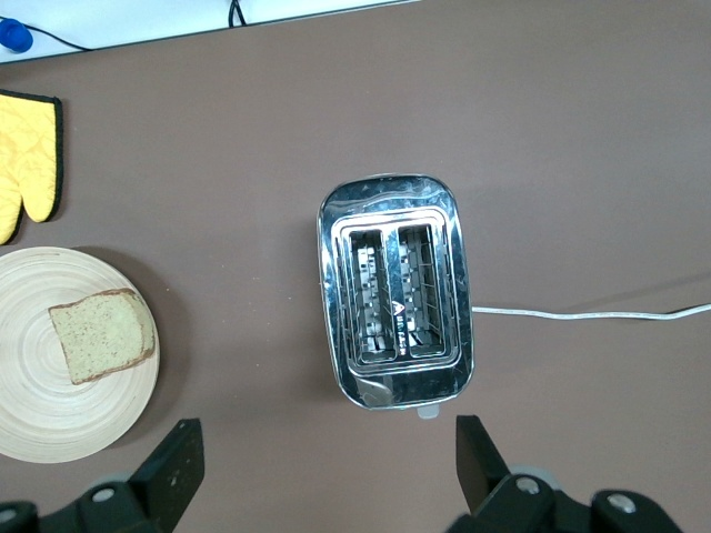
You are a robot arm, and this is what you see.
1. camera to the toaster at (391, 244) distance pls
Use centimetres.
About 45.4 cm.
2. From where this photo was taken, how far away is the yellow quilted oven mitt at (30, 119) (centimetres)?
About 61.9 cm.
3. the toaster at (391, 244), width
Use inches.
About 6.1 in.
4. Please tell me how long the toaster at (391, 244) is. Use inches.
About 9.7 in.
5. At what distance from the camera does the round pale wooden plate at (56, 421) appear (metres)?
About 0.618 m.
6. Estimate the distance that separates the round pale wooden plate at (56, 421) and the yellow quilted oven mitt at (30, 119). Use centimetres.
About 44.1 cm.
